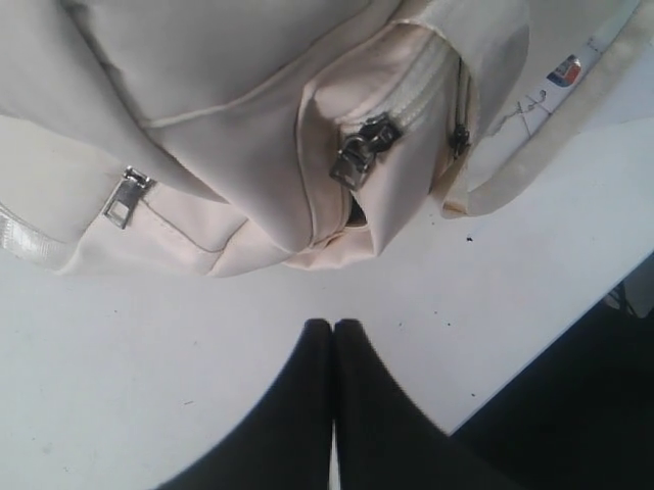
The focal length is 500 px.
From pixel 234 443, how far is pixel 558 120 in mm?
309

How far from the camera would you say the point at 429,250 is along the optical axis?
0.962 feet

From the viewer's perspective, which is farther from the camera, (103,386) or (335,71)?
(103,386)

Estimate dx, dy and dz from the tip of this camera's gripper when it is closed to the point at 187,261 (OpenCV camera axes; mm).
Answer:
(-64, -14, 109)

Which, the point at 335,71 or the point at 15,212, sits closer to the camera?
the point at 335,71

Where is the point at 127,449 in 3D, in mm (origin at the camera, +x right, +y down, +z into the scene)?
(-97, 112, 249)

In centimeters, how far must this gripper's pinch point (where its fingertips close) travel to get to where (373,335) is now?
16.3

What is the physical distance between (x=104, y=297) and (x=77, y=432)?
0.066 meters

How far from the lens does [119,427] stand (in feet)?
0.824

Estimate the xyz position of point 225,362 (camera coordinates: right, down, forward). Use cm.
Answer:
(-5.2, 7.4, 26.4)

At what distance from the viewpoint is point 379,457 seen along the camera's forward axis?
0.215 feet

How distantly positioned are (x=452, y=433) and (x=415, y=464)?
229 millimetres

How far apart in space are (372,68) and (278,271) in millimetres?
172

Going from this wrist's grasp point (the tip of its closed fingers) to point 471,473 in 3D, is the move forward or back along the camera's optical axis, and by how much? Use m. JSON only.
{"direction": "back", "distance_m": 0.057}

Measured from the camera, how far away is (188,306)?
0.883ft

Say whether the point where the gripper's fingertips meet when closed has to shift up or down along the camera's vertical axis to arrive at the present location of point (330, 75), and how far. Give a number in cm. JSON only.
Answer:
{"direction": "up", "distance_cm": 6.8}

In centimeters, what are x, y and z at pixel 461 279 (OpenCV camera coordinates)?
(7.9, 3.3, 29.2)

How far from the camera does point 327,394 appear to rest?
8.5cm

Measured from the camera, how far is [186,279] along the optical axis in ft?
0.894

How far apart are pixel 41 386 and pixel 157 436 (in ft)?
0.205

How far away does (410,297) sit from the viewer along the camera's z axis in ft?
0.936

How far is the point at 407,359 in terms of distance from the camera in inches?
10.88

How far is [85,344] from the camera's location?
0.258 meters

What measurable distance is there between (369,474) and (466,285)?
24.2 centimetres

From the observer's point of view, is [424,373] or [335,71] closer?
[335,71]
